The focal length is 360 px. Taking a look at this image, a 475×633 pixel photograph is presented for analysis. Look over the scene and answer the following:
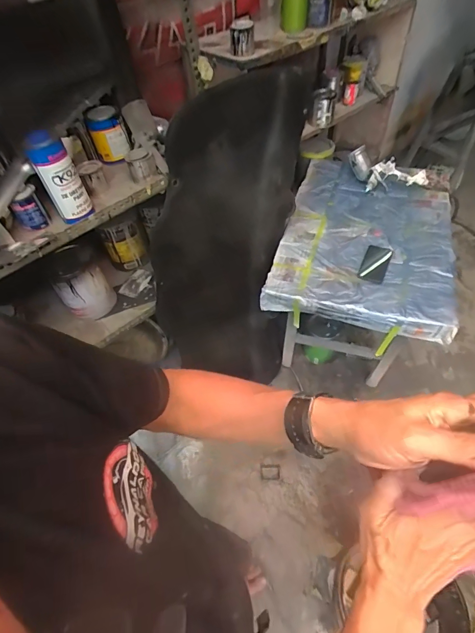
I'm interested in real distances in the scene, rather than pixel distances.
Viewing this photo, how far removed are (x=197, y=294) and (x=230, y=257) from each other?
7.58 inches

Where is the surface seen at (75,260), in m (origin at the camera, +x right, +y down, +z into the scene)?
(-0.548, -0.189, 1.231)

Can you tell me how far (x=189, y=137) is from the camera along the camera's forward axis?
1084 millimetres

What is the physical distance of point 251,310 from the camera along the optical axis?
56.24 inches

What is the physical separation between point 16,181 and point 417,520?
982mm

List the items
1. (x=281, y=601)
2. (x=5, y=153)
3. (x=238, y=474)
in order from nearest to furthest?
(x=5, y=153) → (x=281, y=601) → (x=238, y=474)

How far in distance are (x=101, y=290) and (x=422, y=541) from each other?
3.633ft

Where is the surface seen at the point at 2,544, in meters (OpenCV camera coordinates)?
(-0.128, 0.124, 0.198)

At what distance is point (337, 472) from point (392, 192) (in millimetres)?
1144

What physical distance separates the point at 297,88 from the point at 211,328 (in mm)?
871

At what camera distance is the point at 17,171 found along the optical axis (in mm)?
841

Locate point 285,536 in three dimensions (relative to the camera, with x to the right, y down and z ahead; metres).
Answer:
(0.179, 0.817, 1.355)

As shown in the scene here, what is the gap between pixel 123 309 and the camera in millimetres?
1320

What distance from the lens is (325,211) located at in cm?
145.8

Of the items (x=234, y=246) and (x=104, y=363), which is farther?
(x=234, y=246)

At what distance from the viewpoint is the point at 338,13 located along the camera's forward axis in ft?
4.950

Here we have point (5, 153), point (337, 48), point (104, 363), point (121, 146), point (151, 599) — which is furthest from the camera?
point (337, 48)

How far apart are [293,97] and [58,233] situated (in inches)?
30.83

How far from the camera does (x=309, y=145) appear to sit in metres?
1.778

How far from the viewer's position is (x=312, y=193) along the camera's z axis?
1562 millimetres

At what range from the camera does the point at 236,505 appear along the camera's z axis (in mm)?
1451

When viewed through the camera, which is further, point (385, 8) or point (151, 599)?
point (385, 8)

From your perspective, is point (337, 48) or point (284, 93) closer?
point (284, 93)
